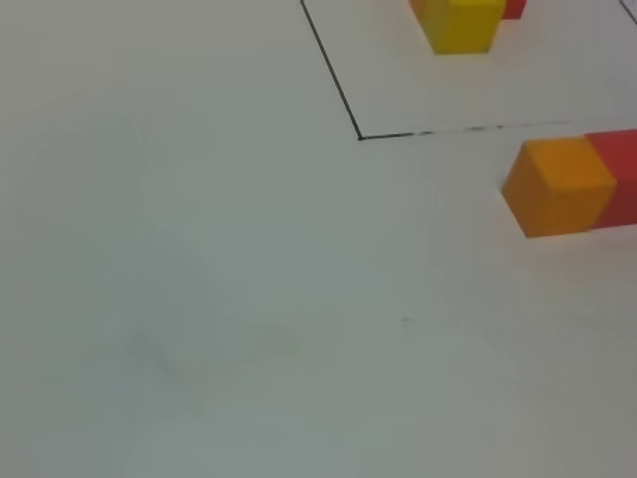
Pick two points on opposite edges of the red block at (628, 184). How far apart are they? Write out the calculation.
True size ≈ 5.2 cm
Edge pixels: (623, 131), (633, 223)
Size in the image = √((633 - 623)² + (223 - 131)²) = 93 px
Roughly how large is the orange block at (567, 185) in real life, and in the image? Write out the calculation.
True size ≈ 6.1 cm
Edge pixels: (503, 191), (614, 181)
Size in the image = √((614 - 503)² + (191 - 181)²) = 111 px
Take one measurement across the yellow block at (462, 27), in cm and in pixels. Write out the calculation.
True size ≈ 4.9 cm
Edge pixels: (423, 27), (498, 27)
Size in the image = 498 - 423 = 75 px
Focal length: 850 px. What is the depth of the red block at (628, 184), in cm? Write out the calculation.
Distance from the camera = focal length · true size / size in the image = 850 · 5.2 / 93 = 47.5 cm
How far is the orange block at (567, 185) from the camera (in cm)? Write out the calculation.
Distance from the camera = focal length · true size / size in the image = 850 · 6.1 / 111 = 46.7 cm
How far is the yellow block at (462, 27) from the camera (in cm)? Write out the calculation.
Distance from the camera = focal length · true size / size in the image = 850 · 4.9 / 75 = 55.5 cm
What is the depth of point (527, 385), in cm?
42.7
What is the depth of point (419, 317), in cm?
45.0
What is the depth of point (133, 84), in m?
0.554
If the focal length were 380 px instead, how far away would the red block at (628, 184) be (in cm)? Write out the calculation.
Distance from the camera = focal length · true size / size in the image = 380 · 5.2 / 93 = 21.2 cm
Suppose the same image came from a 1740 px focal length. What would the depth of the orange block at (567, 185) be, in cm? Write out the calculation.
Distance from the camera = focal length · true size / size in the image = 1740 · 6.1 / 111 = 95.6 cm
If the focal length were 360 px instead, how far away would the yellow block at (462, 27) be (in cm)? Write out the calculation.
Distance from the camera = focal length · true size / size in the image = 360 · 4.9 / 75 = 23.5 cm
